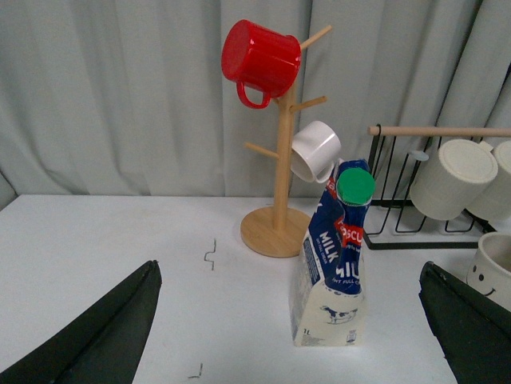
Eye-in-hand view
When resizing the outline of the round green screw cap seen at (355, 183) to match the cup, would a scale factor below 1 be an error? Return JSON.
Answer:
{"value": "yes"}
If the camera were centred on the cup and should pan to centre the round green screw cap seen at (355, 183), which pan direction would be an error, left or right? Return JSON.
Answer:
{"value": "left"}
If a camera held a short fixed distance away must tile images to capture a whole object, which of the cup or the round green screw cap seen at (355, 183) would need more tiles? Return JSON.
Answer:
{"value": "the cup"}
Which side of the frame should the arm head for if it wants to avoid the round green screw cap seen at (355, 183): right or left? Return JSON.
Answer:
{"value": "left"}
